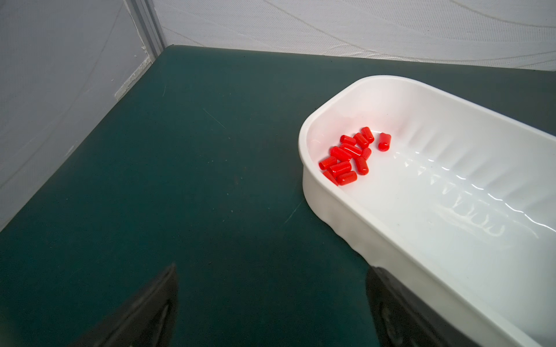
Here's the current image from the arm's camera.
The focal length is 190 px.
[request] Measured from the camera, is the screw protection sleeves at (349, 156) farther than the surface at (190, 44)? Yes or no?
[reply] No
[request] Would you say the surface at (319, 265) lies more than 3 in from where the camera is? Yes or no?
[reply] Yes
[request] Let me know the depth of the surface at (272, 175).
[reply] 20.6 cm
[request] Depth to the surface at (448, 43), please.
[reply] 34.9 cm
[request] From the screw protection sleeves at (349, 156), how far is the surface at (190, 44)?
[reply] 37.9 cm
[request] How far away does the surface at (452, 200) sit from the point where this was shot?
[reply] 18.9 cm
